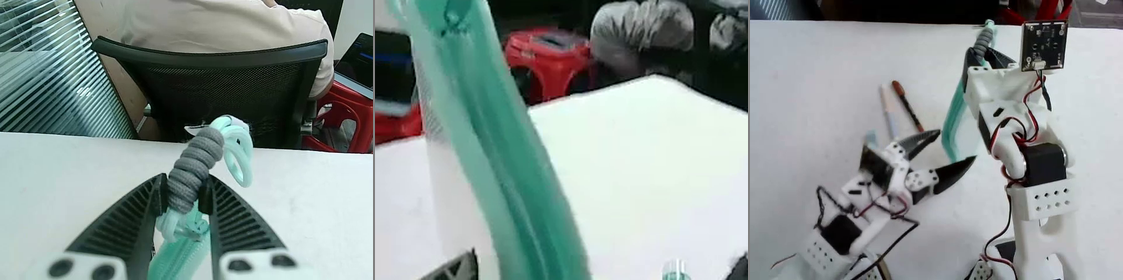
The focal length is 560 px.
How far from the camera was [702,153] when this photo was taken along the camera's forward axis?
58.9cm

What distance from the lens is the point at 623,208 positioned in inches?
19.68

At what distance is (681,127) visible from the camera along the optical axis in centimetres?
64.3

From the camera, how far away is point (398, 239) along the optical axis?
449 millimetres

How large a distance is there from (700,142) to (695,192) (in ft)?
0.329

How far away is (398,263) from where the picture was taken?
0.423 metres

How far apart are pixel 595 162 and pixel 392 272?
0.779 feet

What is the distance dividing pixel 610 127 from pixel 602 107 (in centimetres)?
5.4

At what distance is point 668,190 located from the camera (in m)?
0.526

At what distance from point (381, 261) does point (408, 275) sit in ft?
0.098

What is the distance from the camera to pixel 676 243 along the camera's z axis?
1.501ft

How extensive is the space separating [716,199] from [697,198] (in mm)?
16

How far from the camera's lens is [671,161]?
57.5 centimetres

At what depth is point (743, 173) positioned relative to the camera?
556 mm

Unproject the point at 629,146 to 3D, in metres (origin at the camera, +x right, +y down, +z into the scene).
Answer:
(0.071, 0.007, 0.603)

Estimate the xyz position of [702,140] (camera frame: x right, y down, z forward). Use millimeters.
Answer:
(150, 0, 617)

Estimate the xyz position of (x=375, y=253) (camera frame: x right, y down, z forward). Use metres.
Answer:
(-0.147, 0.090, 0.432)

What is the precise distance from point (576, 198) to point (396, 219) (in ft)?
0.530
